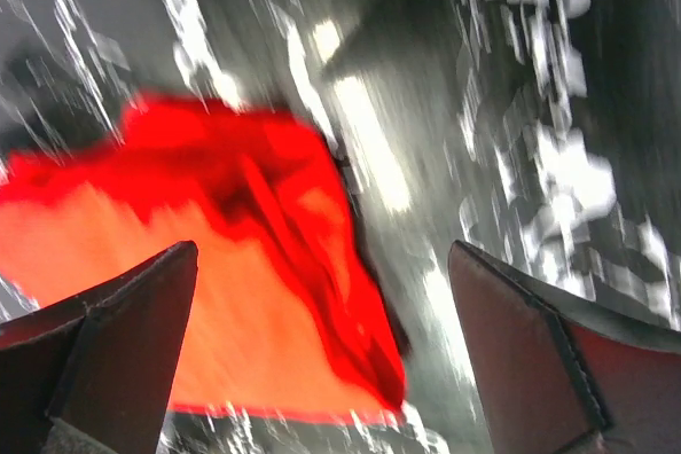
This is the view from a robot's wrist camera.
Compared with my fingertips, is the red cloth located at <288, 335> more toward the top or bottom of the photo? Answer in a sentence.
The red cloth located at <288, 335> is nearer the bottom of the photo than the fingertips.
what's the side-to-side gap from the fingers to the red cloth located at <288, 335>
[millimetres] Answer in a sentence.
The TCP must translate sideways to align with the red cloth located at <288, 335>, by 18 mm to the left.
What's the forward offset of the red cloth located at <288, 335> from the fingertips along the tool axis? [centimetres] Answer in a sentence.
The approach depth from the fingertips to the red cloth located at <288, 335> is about 1.4 cm.
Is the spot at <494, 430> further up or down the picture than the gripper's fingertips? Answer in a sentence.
In the picture, the spot at <494, 430> appears further down.
